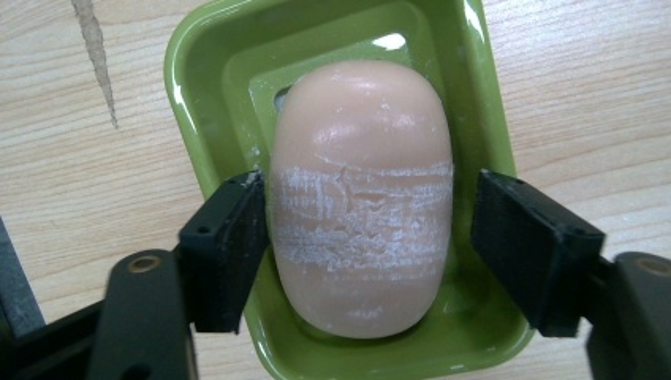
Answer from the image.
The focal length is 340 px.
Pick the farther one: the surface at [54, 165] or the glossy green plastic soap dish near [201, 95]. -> surface at [54, 165]
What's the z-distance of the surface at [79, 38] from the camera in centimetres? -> 14.0
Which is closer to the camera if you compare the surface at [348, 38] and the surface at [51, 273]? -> surface at [348, 38]
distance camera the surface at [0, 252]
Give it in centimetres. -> 16.4
